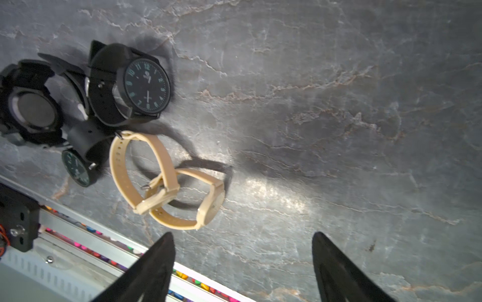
Q1. How far off is the dial at <146, 81> from the fingertips in each gripper direction? Reply in plain English.
A1. The TCP reaches the dial at <146, 81> after a tool-frame translation of 3.0 inches to the left, 2.8 inches up and 2.9 inches forward.

Q2. Is the arm lined up on the beige watch at <156, 198>, give or take 1 inch? (Y/N)
A2. N.

